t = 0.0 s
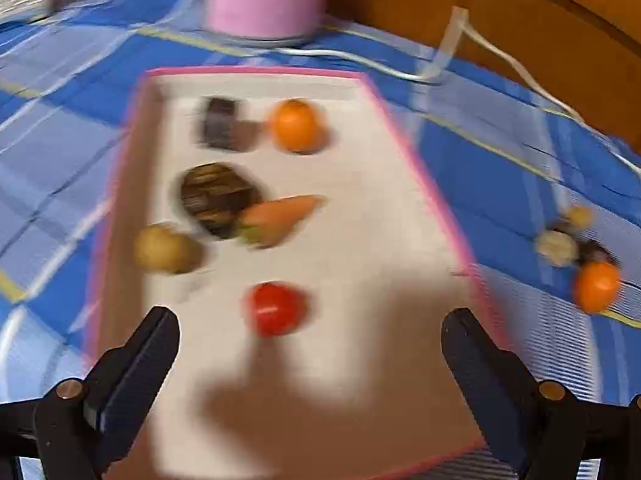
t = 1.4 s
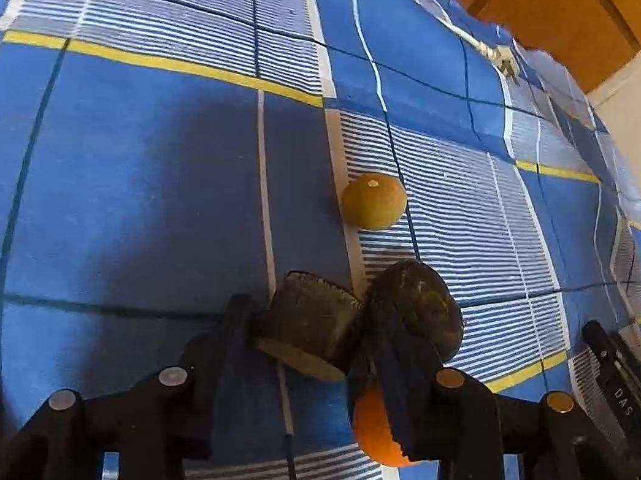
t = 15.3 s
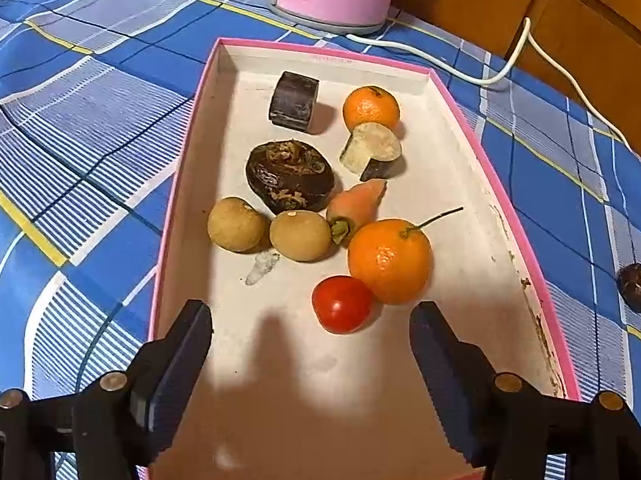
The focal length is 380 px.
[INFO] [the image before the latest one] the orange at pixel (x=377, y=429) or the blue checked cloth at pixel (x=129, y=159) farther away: blue checked cloth
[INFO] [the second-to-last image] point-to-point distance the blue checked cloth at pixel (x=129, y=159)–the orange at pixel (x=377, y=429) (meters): 0.128
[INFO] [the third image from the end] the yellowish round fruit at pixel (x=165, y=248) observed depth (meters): 0.177
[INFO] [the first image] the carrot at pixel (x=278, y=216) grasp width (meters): 0.023
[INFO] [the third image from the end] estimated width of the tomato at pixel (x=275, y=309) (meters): 0.028
